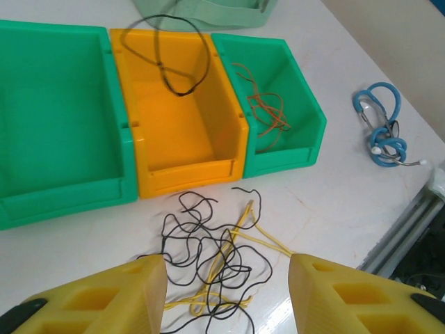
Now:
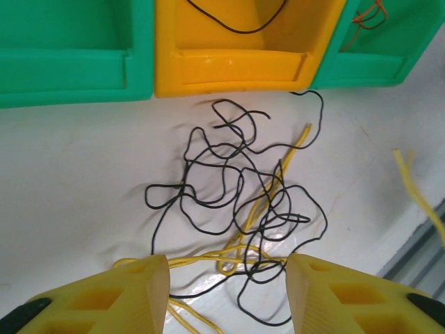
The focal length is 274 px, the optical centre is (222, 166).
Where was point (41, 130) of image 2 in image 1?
[71, 227]
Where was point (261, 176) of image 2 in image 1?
[216, 241]
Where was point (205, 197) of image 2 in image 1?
[178, 260]
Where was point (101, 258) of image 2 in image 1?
hidden
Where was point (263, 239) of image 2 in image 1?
[222, 287]
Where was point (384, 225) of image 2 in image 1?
hidden
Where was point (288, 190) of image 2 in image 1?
[238, 249]
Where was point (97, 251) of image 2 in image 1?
hidden
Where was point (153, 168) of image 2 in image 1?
[141, 243]
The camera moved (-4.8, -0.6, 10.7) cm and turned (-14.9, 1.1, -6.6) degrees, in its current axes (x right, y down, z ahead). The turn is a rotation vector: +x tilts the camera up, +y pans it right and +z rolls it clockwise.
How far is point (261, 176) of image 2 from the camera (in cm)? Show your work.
Match in image 1: (216, 241)
Lens distortion: small
Without the rotation = (216, 241) rotated by (14.9, -1.1, 6.6) degrees = (207, 167)
Parallax in x = 207 − 261 = -54 px
Pixels from centre = 207 − 222 = -15 px
Depth = (focal length × move right − pixels from centre × move ahead) ÷ parallax = (274 × (-4.8) − (-15) × 10.7) ÷ (-54) = (-1315.2 − (-160.5)) ÷ (-54) = -1154.7 ÷ (-54) = 21.4 cm
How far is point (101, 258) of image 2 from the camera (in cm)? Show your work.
Match in image 1: hidden, so can't triangulate
Estimated depth ≈ 16.6 cm
